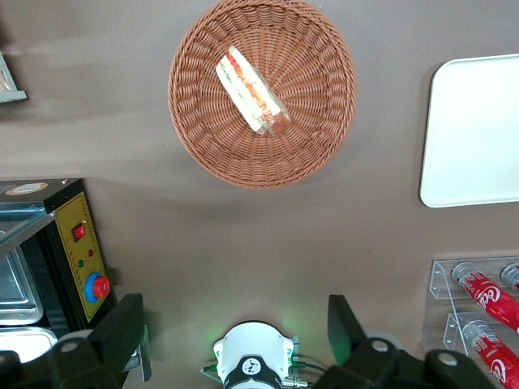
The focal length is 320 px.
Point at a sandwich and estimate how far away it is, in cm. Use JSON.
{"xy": [252, 91], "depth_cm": 43.8}
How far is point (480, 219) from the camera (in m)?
0.626
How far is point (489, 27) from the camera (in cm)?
50.0
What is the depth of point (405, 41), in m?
0.507
